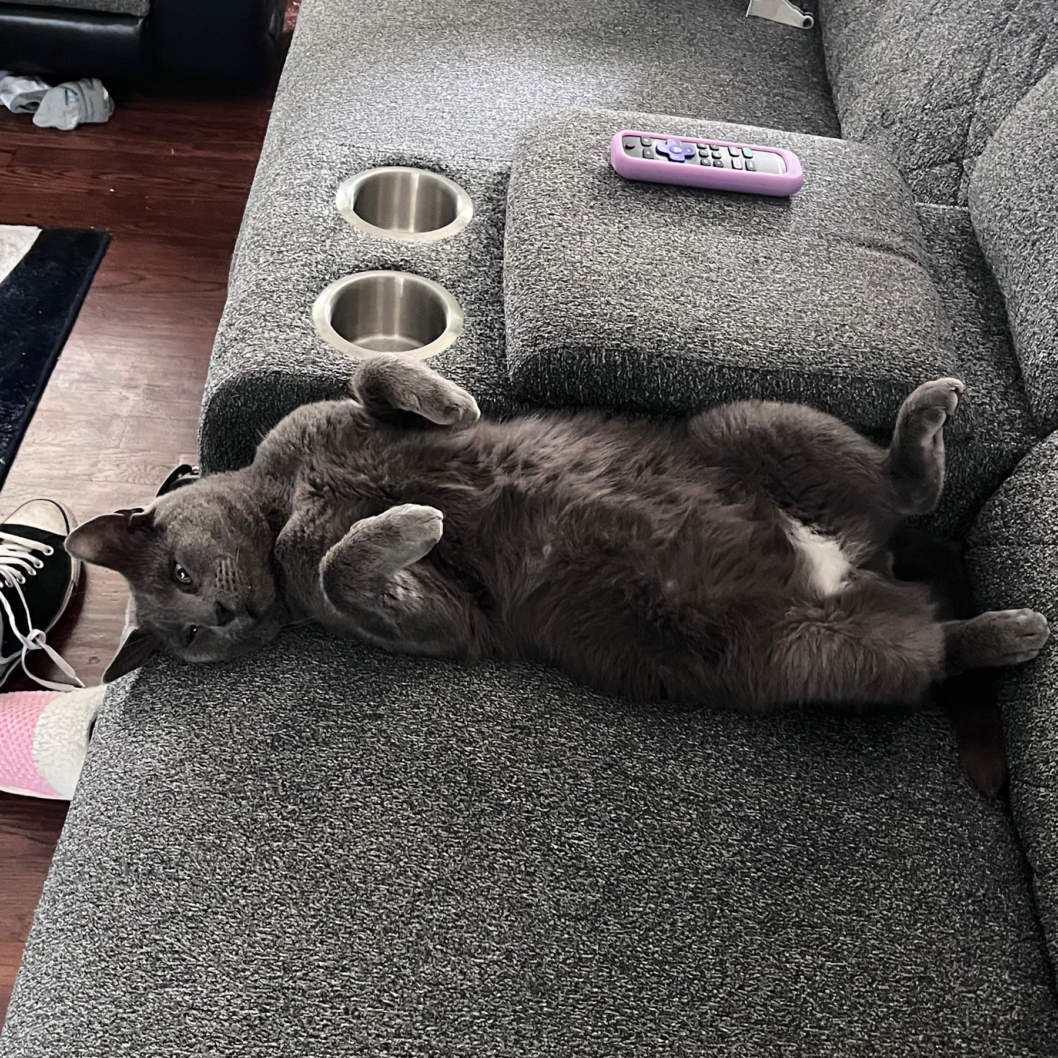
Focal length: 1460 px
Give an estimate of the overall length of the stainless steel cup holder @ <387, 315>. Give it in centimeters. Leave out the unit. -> 11.2
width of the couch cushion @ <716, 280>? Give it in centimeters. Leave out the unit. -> 19.4
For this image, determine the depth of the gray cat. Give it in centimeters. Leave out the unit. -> 95.9
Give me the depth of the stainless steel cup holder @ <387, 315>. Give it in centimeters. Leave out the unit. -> 110.2
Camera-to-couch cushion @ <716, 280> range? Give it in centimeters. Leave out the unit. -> 100.8
